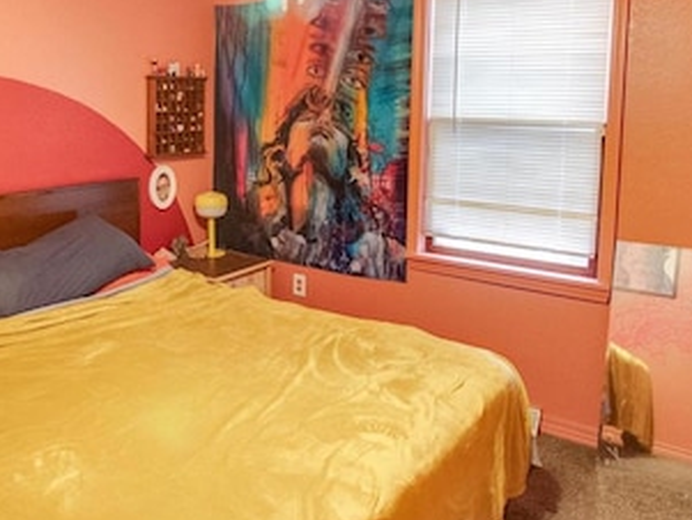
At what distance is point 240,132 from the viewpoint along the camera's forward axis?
13.2ft

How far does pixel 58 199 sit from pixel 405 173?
1.74 meters

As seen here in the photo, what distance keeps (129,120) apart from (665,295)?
103 inches

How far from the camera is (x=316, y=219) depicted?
3.90 m

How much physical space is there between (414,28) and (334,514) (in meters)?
2.52

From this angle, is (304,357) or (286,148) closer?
(304,357)

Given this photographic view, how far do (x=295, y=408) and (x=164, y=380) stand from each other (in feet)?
1.44

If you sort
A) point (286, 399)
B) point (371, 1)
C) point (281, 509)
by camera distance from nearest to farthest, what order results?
1. point (281, 509)
2. point (286, 399)
3. point (371, 1)

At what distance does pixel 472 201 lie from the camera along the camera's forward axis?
3602 mm

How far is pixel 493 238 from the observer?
11.8ft

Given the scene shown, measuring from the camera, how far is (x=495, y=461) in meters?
2.37

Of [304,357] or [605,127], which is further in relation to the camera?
[605,127]

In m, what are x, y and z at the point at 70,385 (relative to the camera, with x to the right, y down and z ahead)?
(-0.87, 0.40, 2.10)

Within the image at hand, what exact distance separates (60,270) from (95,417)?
109 centimetres

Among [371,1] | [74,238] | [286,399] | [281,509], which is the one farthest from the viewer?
[371,1]

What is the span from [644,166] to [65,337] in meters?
2.47

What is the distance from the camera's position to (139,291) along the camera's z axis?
2.94 m

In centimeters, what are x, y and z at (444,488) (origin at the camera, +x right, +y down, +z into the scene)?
(24, 60, 200)

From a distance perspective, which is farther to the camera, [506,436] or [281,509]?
[506,436]

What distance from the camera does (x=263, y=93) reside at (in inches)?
154

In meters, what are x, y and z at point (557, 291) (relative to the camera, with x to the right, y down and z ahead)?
(0.92, 0.12, 3.39)

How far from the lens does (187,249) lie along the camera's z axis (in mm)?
3950

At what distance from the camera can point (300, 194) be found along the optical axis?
12.9 feet
